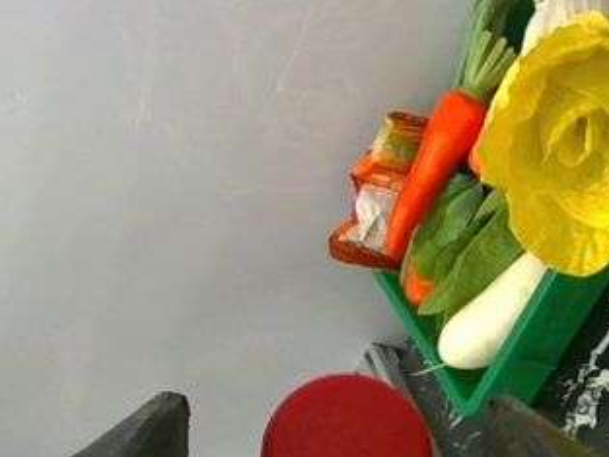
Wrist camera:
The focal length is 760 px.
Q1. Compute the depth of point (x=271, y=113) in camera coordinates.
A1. Around 68.9 cm.

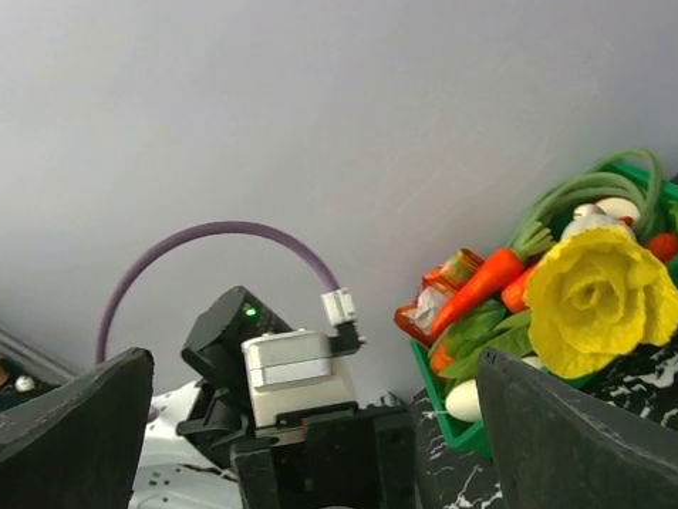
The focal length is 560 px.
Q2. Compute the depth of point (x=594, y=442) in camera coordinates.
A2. Around 8.4 cm.

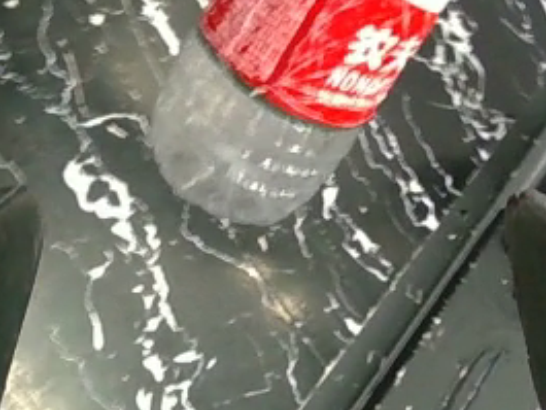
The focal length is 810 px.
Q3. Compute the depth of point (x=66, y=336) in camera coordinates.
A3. Around 42.1 cm.

